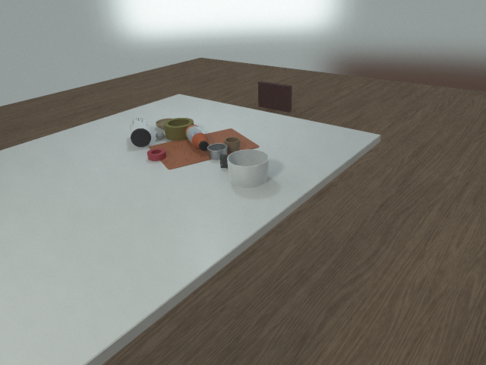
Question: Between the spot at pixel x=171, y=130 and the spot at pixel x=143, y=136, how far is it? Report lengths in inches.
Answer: Approx. 4in.

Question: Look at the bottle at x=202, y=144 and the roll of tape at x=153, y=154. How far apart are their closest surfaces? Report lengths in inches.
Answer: Approx. 4in.

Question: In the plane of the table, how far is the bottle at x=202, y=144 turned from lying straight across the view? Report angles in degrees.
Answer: Approx. 69°.

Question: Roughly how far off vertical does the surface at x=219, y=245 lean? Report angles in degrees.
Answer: Approx. 90°.

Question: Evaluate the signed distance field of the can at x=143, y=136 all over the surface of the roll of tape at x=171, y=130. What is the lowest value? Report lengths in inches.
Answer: Approx. 2in.

